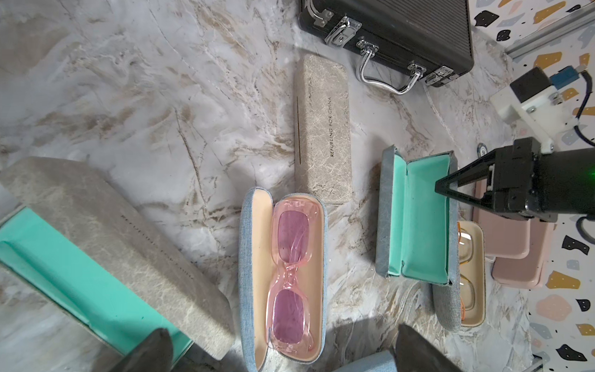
**Distance of point column 10, row 108 from camera < 30 centimetres?**
Yes.

**So which is further, the teal-lined case seen at column 415, row 217 or point column 317, row 217? Tell me briefly.**
I'd go with the teal-lined case seen at column 415, row 217.

**Say the depth of point column 160, row 226. In cm, please. Tell me briefly.**
Estimated at 21.2 centimetres.

**How far from the camera would you say point column 342, row 219 is? In cm, please. Tell me briefly.**
Looks like 31.9 centimetres.

**Do you think point column 544, row 104 or point column 90, row 226 is closer to the camera? Tell me briefly.**
Should be point column 90, row 226.

**How far from the camera would you say point column 359, row 304 is? In cm, please. Tell me briefly.**
31.8 centimetres or so.

**how far between point column 317, row 217 and point column 90, row 226
In cm, please. Tell me briefly.**
Around 17.9 centimetres.

**Please compute the straight-line distance between point column 359, row 304 and the teal-lined case seen at column 415, row 217. In cm, please. Tell me briefly.**
Estimated: 13.8 centimetres.

